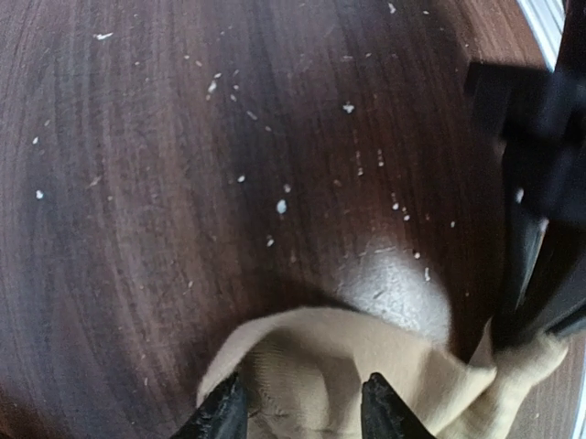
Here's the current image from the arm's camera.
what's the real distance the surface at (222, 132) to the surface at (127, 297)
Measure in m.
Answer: 0.064 m
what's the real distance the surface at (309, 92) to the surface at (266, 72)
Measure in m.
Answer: 0.017 m
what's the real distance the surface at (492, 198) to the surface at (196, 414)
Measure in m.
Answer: 0.139 m
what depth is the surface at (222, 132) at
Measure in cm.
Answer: 9.8 cm
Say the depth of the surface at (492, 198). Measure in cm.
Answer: 12.0 cm
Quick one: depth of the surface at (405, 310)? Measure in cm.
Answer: 10.9 cm
